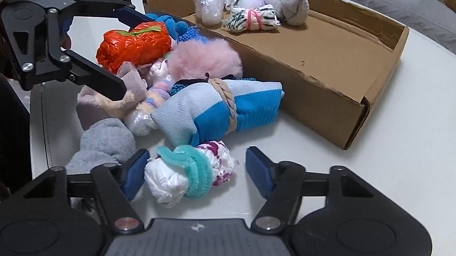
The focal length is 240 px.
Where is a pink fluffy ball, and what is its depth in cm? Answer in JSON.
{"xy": [194, 58], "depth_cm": 17.5}
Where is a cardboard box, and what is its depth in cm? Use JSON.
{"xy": [333, 66], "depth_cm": 21.7}
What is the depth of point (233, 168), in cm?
13.1
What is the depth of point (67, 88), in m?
0.258
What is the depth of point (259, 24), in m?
0.267
